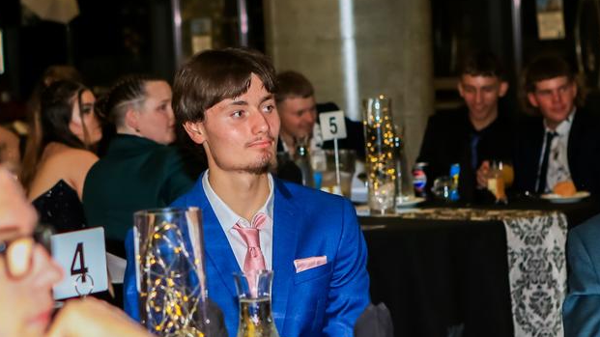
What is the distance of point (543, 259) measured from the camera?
5.98 metres

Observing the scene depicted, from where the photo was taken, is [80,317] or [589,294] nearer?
[80,317]

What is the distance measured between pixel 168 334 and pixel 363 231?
3.75m

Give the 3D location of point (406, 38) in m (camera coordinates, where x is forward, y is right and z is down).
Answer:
(8.85, 0.65, -0.80)

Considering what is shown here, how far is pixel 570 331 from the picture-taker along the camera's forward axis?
10.4ft

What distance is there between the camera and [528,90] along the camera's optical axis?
740cm

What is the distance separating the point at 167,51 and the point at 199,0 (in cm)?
53

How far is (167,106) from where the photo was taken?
618 centimetres

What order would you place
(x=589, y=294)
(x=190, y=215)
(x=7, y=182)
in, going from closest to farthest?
(x=7, y=182)
(x=190, y=215)
(x=589, y=294)

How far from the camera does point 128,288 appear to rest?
10.5 ft

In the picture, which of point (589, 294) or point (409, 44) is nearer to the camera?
point (589, 294)

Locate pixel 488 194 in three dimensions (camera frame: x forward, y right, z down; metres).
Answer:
(6.88, 0.90, 0.13)

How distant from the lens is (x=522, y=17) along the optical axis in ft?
36.3

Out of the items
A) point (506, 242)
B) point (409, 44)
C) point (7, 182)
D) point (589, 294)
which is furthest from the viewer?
point (409, 44)

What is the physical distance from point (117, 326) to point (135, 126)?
4.61 metres

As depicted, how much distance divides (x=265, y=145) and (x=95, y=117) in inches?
136

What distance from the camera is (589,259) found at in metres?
3.23

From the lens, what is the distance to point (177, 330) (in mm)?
2188

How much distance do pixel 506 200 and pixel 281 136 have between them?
1.24 metres

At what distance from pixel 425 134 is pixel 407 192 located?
1.26 metres

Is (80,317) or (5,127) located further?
(5,127)

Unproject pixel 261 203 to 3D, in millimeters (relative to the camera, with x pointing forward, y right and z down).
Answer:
(3593, -97, 88)

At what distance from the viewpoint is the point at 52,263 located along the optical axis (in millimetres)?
1463
